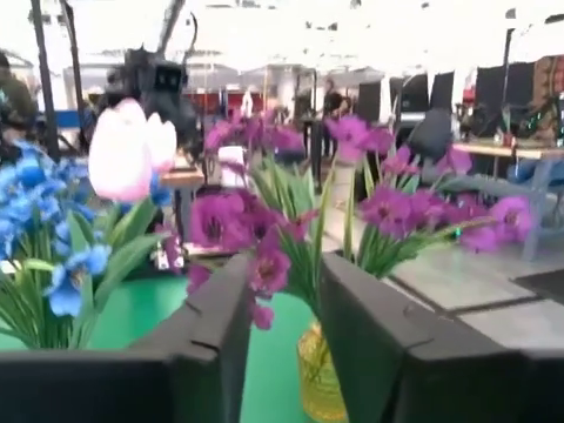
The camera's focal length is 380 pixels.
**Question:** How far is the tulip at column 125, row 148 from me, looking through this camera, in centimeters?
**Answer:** 18.7

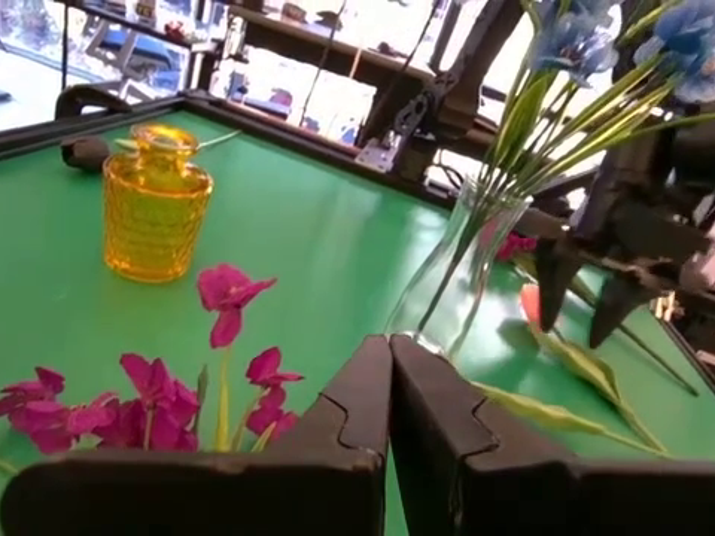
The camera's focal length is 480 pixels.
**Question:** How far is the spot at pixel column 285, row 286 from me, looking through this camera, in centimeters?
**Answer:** 40.7

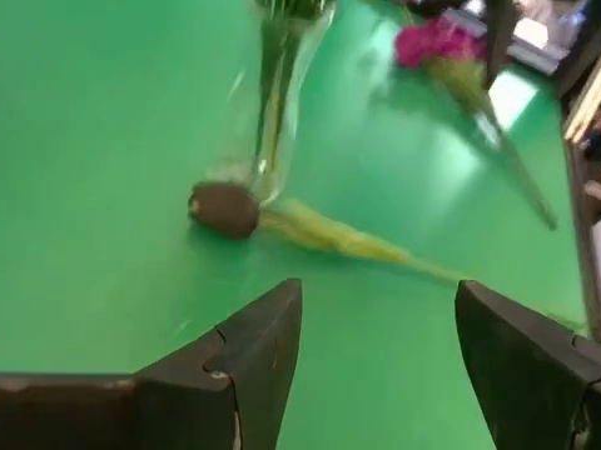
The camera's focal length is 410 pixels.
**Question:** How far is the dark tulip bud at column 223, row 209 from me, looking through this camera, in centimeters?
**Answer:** 26.6

